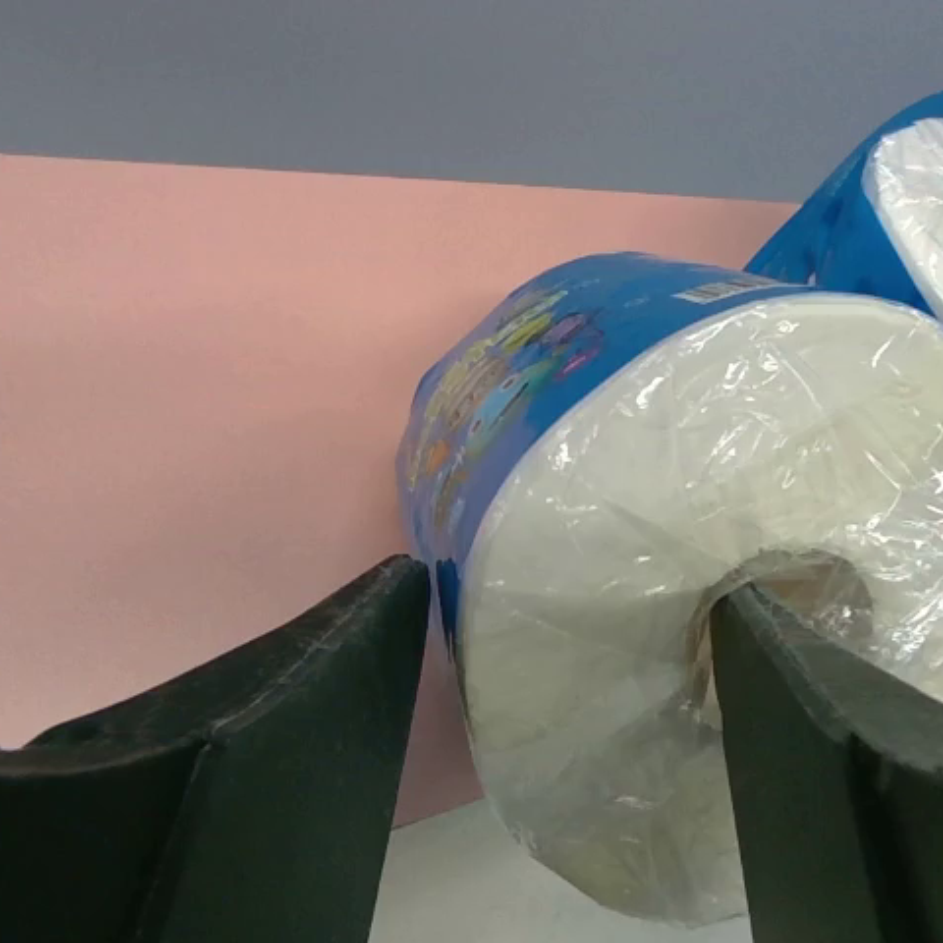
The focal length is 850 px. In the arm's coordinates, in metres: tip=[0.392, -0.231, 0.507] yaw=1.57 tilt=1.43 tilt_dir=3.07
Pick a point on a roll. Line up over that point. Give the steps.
Roll: at (700, 427)
Spot straight below the gripper: (565, 578)
Gap right in the image: about 0.003 m
Gap up in the image: about 0.009 m
Image right, in the arm's axes = (cos(yaw), sin(yaw)) = (cos(1.57), sin(1.57)) = (0.001, 1.000)
Image up, in the arm's axes = (-sin(yaw), cos(yaw)) = (-1.000, 0.001)
Move = gap right * image right + gap up * image up = 0.003 * (0.001, 1.000) + 0.009 * (-1.000, 0.001) = (-0.009, 0.003) m
Goal = tip + move = (0.392, -0.231) + (-0.009, 0.003) = (0.383, -0.228) m
Length of the move = sqrt((-0.009)^2 + 0.003^2) = 0.009 m
Lined up before moving (within 0.02 m)? 0.009 < 0.02, so yes
